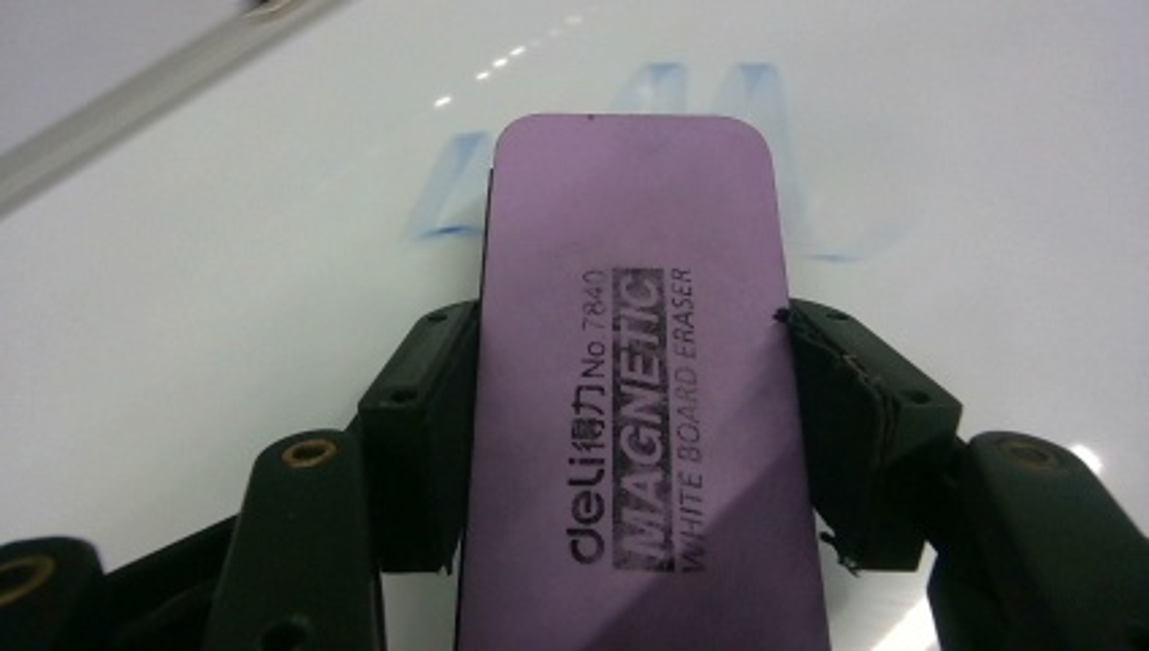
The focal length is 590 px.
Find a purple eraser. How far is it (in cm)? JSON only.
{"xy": [640, 549], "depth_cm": 7.5}
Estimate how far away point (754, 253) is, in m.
0.09
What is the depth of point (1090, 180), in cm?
13.1
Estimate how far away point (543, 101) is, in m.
0.15
